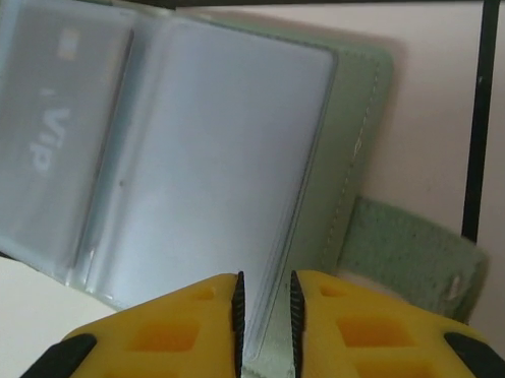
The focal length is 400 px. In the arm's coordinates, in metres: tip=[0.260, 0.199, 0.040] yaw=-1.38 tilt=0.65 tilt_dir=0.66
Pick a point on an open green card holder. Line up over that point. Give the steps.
Open green card holder: pixel (188, 131)
Where the gripper would land: (294, 273)
Offset right in the picture ≈ -0.031 m
Offset up in the picture ≈ 0.043 m
Picture right, in the arm's axes = (cos(yaw), sin(yaw)) = (cos(-1.38), sin(-1.38)) = (0.190, -0.982)
Picture up, in the arm's axes = (-sin(yaw), cos(yaw)) = (0.982, 0.190)
Move = offset right · picture right + offset up · picture up = -0.031 · (0.190, -0.982) + 0.043 · (0.982, 0.190) = (0.036, 0.039) m
New position = tip + move = (0.260, 0.199) + (0.036, 0.039) = (0.296, 0.238) m
Distance to move = √(0.036² + 0.039²) = 0.053 m
Lined up before moving (within 0.02 m)? 0.053 ≥ 0.02, so no
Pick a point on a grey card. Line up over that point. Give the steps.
Grey card: pixel (41, 141)
Where the gripper would land: (294, 273)
Offset right in the picture ≈ -0.092 m
Offset up in the picture ≈ 0.043 m
Picture right, in the arm's axes = (cos(yaw), sin(yaw)) = (cos(-1.38), sin(-1.38)) = (0.190, -0.982)
Picture up, in the arm's axes = (-sin(yaw), cos(yaw)) = (0.982, 0.190)
Move = offset right · picture right + offset up · picture up = -0.092 · (0.190, -0.982) + 0.043 · (0.982, 0.190) = (0.025, 0.099) m
New position = tip + move = (0.260, 0.199) + (0.025, 0.099) = (0.285, 0.298) m
Distance to move = √(0.025² + 0.099²) = 0.102 m
Lined up before moving (within 0.02 m)? 0.102 ≥ 0.02, so no
